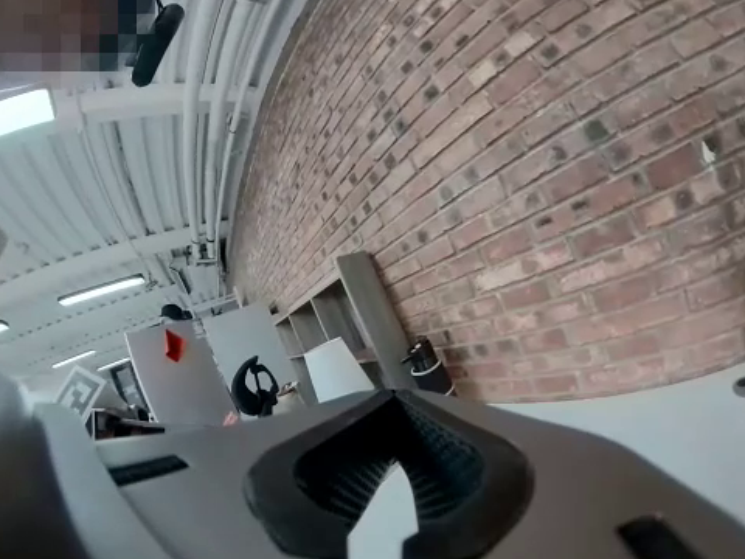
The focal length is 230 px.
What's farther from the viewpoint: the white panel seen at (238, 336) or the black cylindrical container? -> the white panel
